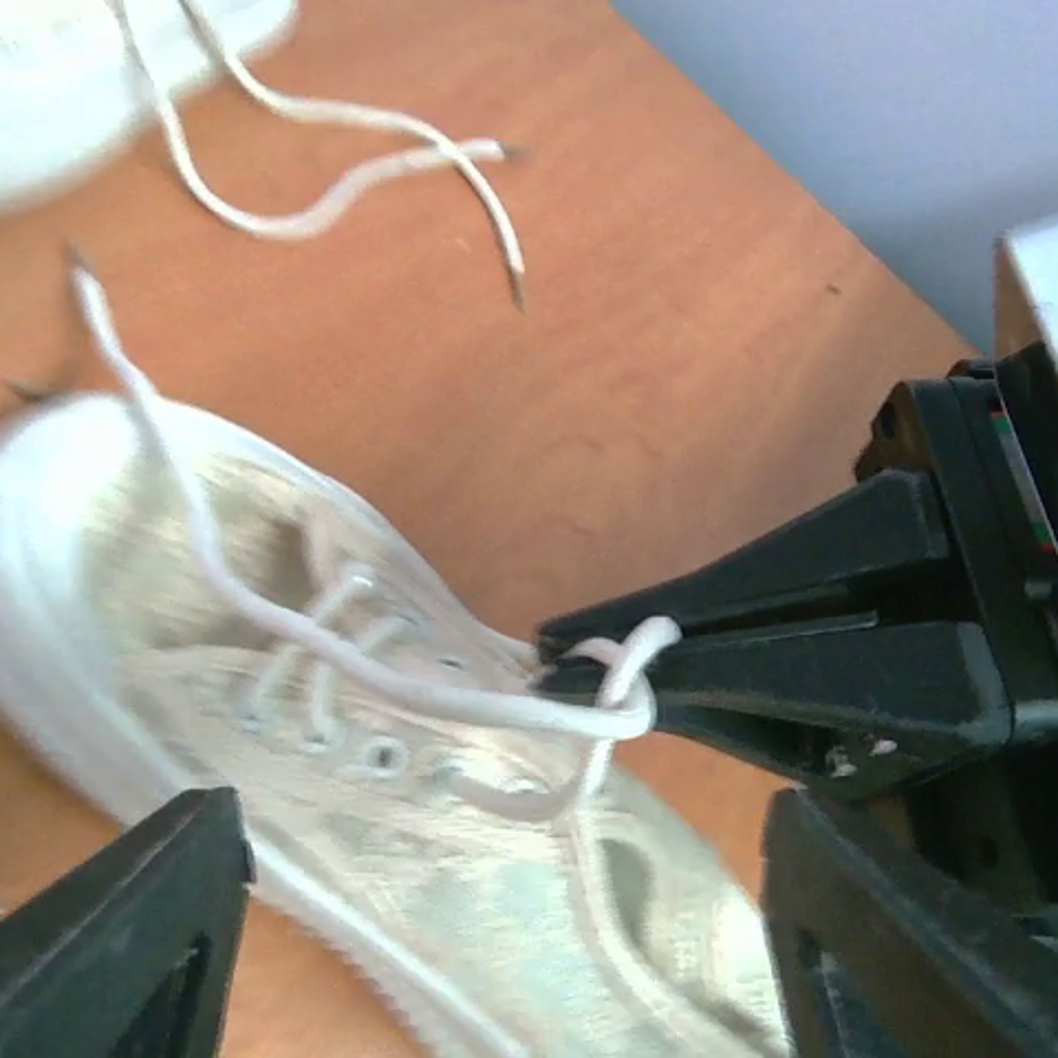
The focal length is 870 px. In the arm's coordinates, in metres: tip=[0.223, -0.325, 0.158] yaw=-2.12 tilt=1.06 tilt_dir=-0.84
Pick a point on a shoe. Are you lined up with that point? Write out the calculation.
Shoe: pixel (186, 611)
Where the gripper would land if it went straight down: (229, 961)
Error right in the image ≈ -0.030 m
Error up in the image ≈ 0.068 m
Image right, in the arm's axes = (cos(yaw), sin(yaw)) = (cos(-2.12), sin(-2.12)) = (-0.522, -0.853)
Image up, in the arm's axes = (-sin(yaw), cos(yaw)) = (0.853, -0.522)
Move = error right × image right + error up × image up = -0.030 × (-0.522, -0.853) + 0.068 × (0.853, -0.522) = (0.074, -0.010) m
Goal = tip + move = (0.223, -0.325) + (0.074, -0.010) = (0.297, -0.335) m
Distance to move = √(0.074² + (-0.010)²) = 0.075 m
Lined up (within 0.02 m)? 0.075 ≥ 0.02, so no
